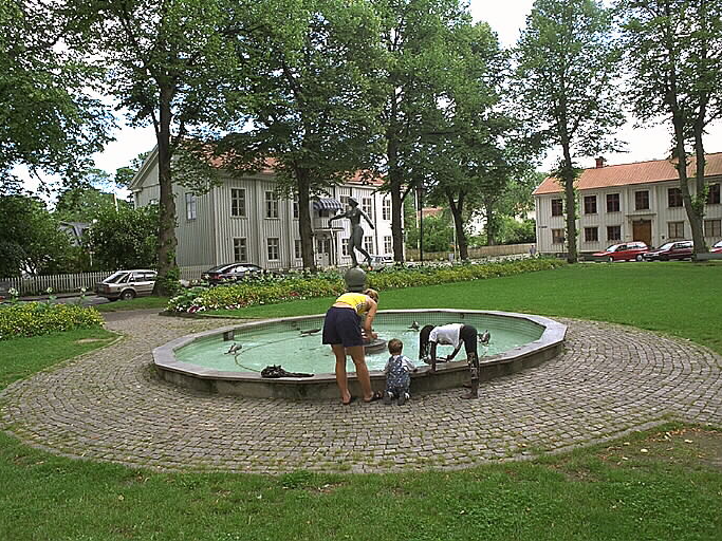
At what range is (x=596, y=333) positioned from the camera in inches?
436

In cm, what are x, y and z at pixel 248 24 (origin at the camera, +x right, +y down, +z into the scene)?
(-499, -1096, 2511)

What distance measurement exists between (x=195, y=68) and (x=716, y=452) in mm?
22948

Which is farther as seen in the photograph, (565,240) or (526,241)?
(526,241)

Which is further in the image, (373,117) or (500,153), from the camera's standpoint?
(500,153)

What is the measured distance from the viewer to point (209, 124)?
26603mm

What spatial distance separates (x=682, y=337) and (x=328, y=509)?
8669mm

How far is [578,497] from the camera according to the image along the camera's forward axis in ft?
13.2

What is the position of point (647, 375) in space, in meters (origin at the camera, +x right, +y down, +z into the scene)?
(3.94, 1.45, 7.66)

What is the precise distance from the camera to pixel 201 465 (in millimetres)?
5086

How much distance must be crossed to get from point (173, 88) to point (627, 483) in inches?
949

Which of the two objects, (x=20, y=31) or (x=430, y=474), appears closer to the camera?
(x=430, y=474)

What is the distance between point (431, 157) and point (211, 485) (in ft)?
96.0

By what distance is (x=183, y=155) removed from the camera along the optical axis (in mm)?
28759

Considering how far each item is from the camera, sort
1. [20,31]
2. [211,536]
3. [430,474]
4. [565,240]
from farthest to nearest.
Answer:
[565,240] > [20,31] > [430,474] > [211,536]

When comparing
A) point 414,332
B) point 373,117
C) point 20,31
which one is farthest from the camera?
point 373,117

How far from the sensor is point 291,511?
13.2 ft

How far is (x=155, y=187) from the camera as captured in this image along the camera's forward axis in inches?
1689

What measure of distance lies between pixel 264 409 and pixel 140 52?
2061 centimetres

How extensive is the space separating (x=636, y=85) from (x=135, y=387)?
35.0 metres

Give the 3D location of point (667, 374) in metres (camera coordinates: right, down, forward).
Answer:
(4.22, 1.43, 7.66)

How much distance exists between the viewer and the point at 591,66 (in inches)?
1375

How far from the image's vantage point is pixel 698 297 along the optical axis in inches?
620
